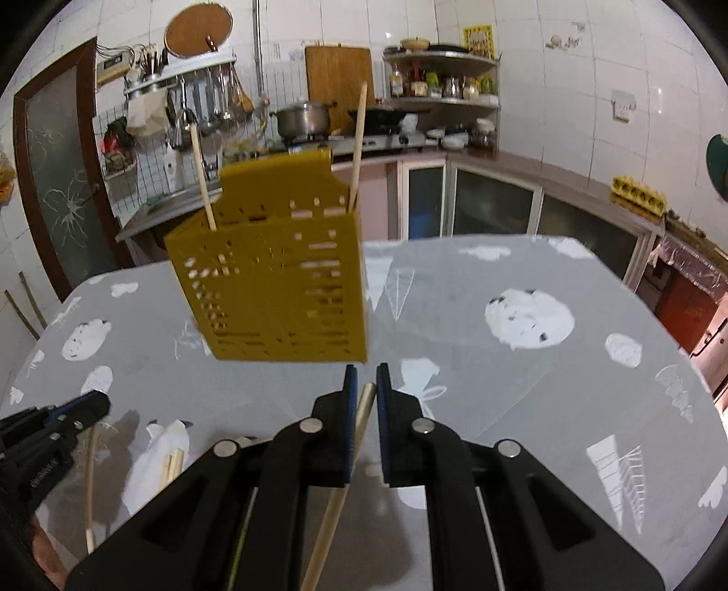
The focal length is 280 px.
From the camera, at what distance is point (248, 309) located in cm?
21.0

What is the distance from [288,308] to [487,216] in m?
1.327

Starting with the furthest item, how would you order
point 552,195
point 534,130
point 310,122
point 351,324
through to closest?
point 534,130 → point 310,122 → point 552,195 → point 351,324

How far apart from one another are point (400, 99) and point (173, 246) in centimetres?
179.2

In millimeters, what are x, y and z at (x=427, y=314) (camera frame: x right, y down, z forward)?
(63, 17, 279)

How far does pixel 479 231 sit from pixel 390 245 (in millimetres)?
1155

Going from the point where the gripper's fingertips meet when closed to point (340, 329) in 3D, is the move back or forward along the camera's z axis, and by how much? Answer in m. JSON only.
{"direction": "forward", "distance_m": 0.091}

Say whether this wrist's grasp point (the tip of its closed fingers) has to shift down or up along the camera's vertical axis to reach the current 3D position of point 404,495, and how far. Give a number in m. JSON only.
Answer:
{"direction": "down", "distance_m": 0.088}

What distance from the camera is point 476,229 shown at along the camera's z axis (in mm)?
1374

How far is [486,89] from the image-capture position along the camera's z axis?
128.9 centimetres

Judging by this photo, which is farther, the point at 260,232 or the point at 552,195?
the point at 552,195

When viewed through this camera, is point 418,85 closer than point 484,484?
No

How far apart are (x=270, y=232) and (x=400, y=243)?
0.253 meters

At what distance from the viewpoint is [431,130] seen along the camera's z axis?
1647 mm

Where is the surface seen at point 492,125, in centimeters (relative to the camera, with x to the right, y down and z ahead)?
(81.1, -110.0, 140.3)

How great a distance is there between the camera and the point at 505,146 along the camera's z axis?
1.474 metres

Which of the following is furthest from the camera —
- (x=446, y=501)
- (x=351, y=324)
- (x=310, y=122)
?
(x=310, y=122)

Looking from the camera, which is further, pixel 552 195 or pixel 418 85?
pixel 418 85

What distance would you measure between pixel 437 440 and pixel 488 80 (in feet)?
6.572

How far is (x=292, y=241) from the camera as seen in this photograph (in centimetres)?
17.7

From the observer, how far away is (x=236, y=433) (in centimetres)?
18.1

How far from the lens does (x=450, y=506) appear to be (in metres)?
0.045

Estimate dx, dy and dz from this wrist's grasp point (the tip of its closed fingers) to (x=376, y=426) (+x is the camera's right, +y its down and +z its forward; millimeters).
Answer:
(7, 56, 57)

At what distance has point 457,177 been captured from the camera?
130.1cm

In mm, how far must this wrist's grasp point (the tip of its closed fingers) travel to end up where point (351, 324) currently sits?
90

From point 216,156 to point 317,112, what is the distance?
1.875 feet

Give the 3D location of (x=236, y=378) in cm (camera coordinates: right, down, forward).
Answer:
(-11.6, 7.2, 22.6)
